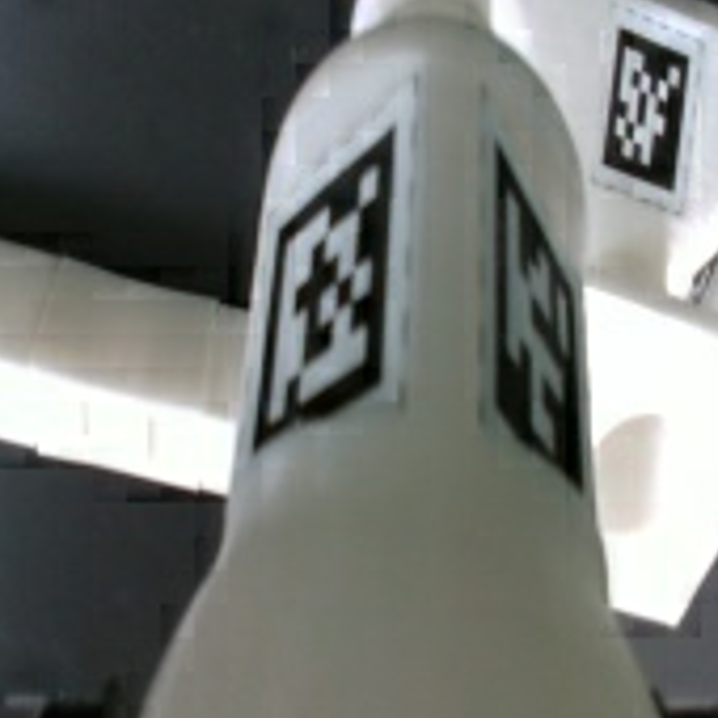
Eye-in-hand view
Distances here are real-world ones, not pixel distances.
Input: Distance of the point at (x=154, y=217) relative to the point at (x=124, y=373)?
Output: 1.2 inches.
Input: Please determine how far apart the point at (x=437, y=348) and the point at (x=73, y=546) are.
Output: 9.5 inches.
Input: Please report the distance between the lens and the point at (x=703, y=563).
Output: 8.7 inches.
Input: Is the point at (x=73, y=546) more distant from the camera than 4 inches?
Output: Yep.
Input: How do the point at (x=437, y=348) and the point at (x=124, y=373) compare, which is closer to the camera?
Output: The point at (x=437, y=348).
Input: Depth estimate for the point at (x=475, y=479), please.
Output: 2.8 inches.
